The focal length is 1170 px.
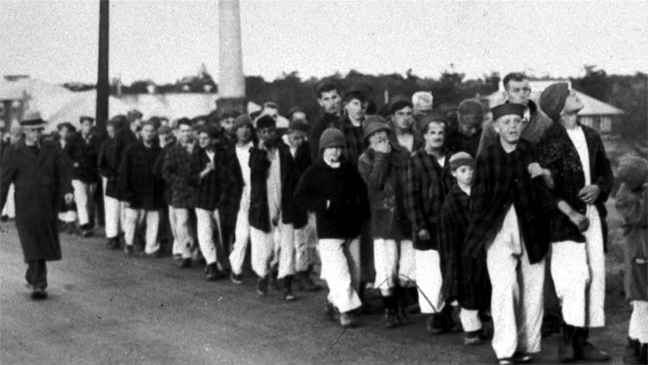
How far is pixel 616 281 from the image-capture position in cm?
1072

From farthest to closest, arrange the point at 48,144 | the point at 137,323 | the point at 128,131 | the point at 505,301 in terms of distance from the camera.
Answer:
1. the point at 128,131
2. the point at 48,144
3. the point at 137,323
4. the point at 505,301

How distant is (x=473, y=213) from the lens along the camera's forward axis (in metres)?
8.41

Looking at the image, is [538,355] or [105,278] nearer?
[538,355]

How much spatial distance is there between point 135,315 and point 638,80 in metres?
5.11

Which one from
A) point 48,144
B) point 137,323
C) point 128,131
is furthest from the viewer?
point 128,131

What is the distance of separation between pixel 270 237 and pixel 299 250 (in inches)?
13.3

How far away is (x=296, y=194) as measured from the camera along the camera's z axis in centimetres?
1051

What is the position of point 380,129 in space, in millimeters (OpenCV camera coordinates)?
(486, -456, 10039)

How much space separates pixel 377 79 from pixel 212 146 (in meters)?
5.10

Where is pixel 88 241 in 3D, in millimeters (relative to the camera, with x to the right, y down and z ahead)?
(-3595, 904, 17844)

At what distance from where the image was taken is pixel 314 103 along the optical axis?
24016 mm

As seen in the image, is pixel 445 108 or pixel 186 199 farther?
pixel 186 199

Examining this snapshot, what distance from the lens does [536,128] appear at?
347 inches

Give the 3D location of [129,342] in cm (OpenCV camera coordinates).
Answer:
(-159, 131, 954)

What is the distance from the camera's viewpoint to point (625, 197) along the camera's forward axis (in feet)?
26.7

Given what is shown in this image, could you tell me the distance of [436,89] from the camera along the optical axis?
16094mm

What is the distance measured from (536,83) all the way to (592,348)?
4.17 m

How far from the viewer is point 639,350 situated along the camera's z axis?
8055 mm

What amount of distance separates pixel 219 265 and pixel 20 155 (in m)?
2.58

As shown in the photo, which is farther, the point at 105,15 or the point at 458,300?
the point at 105,15

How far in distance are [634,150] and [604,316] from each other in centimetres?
174

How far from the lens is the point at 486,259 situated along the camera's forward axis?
345 inches
